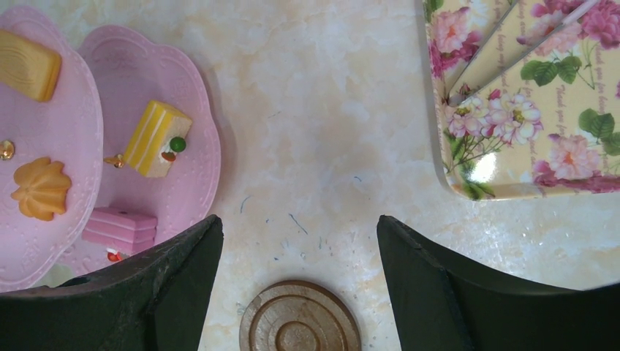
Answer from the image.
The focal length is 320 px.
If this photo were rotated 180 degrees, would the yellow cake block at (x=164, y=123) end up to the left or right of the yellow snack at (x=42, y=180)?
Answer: left
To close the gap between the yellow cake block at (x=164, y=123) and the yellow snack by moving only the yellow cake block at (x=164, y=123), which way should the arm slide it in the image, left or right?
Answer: left
